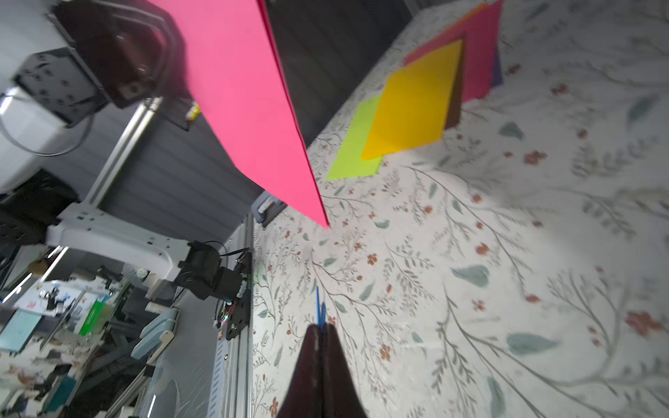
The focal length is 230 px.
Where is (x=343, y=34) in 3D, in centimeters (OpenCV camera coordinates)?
(5.1, -42.6, 62.7)

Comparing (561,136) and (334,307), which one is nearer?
(561,136)

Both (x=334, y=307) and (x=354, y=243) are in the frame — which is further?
(x=354, y=243)

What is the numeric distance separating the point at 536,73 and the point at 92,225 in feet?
2.175

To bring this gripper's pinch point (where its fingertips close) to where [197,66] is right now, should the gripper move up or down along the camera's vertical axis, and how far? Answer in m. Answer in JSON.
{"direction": "up", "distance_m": 0.142}

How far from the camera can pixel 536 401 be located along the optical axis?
156 mm

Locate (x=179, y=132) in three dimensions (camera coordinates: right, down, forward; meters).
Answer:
(-0.399, -0.186, 0.649)

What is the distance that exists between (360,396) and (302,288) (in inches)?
7.03

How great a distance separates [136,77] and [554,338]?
0.371 metres

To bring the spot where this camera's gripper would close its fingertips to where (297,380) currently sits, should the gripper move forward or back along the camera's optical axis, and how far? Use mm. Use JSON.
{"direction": "back", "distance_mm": 29}

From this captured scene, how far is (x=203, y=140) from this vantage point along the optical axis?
26.48 inches

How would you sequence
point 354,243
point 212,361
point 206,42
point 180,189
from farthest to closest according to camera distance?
1. point 180,189
2. point 212,361
3. point 354,243
4. point 206,42

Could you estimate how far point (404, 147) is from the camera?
37.8cm

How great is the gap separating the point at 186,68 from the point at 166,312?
2.767 feet

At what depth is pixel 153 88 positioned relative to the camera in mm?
198

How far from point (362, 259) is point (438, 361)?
0.143 meters

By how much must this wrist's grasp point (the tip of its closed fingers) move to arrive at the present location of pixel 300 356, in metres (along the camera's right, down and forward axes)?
(-0.008, -0.004, -0.018)

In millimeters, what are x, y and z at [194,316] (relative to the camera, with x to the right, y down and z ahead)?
(-383, 307, 693)

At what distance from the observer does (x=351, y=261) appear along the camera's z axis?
0.341 m

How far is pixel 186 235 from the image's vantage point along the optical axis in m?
0.801

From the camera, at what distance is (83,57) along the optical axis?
6.88 inches

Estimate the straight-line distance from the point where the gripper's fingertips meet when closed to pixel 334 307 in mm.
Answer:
241

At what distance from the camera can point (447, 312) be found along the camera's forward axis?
8.62 inches

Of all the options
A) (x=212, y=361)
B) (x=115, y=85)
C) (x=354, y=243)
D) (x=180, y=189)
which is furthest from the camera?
(x=180, y=189)

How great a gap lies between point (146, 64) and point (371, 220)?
29.8 centimetres

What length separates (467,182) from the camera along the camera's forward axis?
268mm

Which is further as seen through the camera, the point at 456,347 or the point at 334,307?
the point at 334,307
